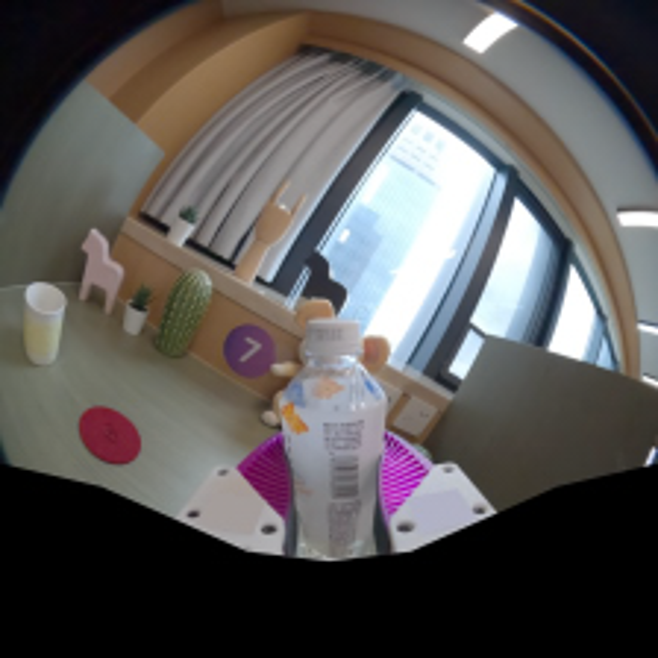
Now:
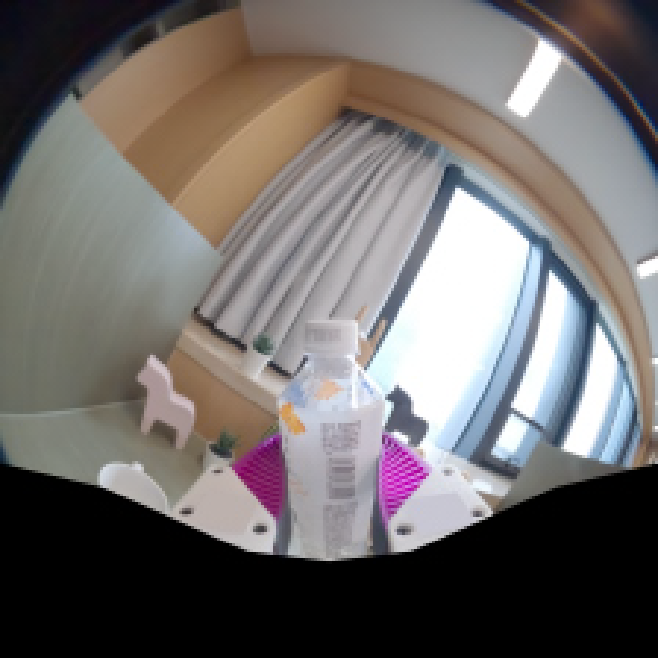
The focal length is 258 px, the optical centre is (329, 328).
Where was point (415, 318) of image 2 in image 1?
[362, 221]
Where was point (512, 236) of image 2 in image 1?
[475, 160]
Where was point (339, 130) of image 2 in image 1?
[295, 61]
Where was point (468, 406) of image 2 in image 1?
[422, 317]
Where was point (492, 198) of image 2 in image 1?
[453, 123]
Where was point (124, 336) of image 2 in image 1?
[78, 216]
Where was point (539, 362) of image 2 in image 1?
[501, 283]
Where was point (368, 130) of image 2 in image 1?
[324, 60]
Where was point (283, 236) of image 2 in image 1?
[226, 141]
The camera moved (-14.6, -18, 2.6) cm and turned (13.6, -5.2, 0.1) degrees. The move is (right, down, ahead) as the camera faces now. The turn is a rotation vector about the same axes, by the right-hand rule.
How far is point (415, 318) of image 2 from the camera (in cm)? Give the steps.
In image 1: (362, 221)
Lens distortion: too large to triangulate
Estimated depth ≈ 117.1 cm
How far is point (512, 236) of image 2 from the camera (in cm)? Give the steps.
In image 1: (475, 160)
Lens distortion: too large to triangulate
Estimated depth ≈ 124.7 cm
